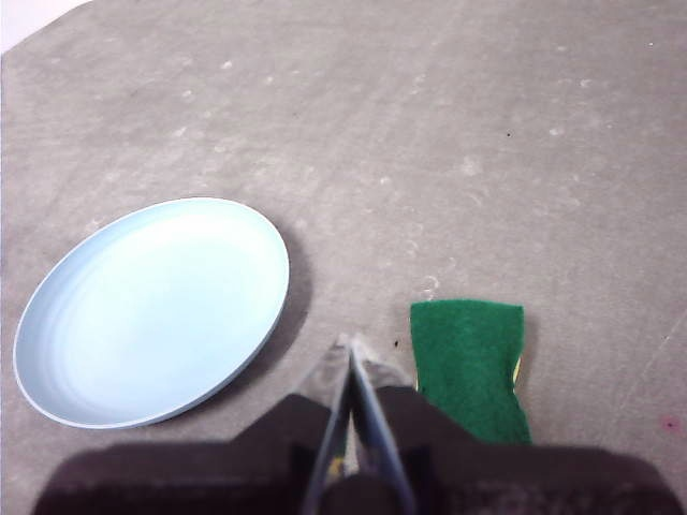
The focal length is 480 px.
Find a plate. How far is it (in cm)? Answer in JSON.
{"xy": [151, 315], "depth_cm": 35.5}
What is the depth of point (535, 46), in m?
0.52
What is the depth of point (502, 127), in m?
0.44
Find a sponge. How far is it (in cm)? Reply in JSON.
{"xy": [466, 340], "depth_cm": 27.9}
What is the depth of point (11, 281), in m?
0.41
